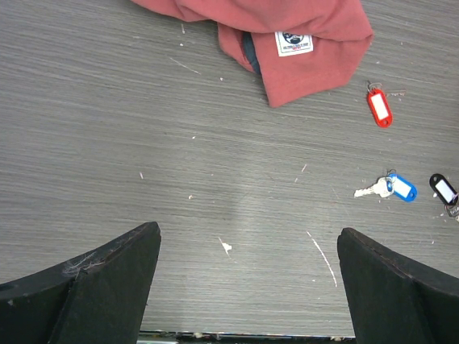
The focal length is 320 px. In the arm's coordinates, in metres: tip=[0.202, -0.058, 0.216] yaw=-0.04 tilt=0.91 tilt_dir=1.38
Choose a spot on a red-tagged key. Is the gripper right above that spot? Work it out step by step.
Red-tagged key: at (377, 100)
Going straight down, the gripper lands at: (215, 211)
Error right in the image ≈ 0.194 m
Error up in the image ≈ 0.136 m
Image right, in the arm's axes = (cos(yaw), sin(yaw)) = (cos(-0.04), sin(-0.04)) = (0.999, -0.040)
Image up, in the arm's axes = (-sin(yaw), cos(yaw)) = (0.040, 0.999)
Move = error right · image right + error up · image up = 0.194 · (0.999, -0.040) + 0.136 · (0.040, 0.999) = (0.199, 0.128) m
Goal = tip + move = (0.202, -0.058) + (0.199, 0.128) = (0.401, 0.070) m
Distance to move = √(0.199² + 0.128²) = 0.237 m
Lined up (within 0.02 m)? 0.237 ≥ 0.02, so no
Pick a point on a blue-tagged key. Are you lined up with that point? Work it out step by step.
Blue-tagged key: at (406, 189)
Going straight down, the gripper lands at: (215, 211)
Error right in the image ≈ 0.237 m
Error up in the image ≈ 0.028 m
Image right, in the arm's axes = (cos(yaw), sin(yaw)) = (cos(-0.04), sin(-0.04)) = (0.999, -0.040)
Image up, in the arm's axes = (-sin(yaw), cos(yaw)) = (0.040, 0.999)
Move = error right · image right + error up · image up = 0.237 · (0.999, -0.040) + 0.028 · (0.040, 0.999) = (0.238, 0.018) m
Goal = tip + move = (0.202, -0.058) + (0.238, 0.018) = (0.440, -0.040) m
Distance to move = √(0.238² + 0.018²) = 0.239 m
Lined up (within 0.02 m)? 0.239 ≥ 0.02, so no
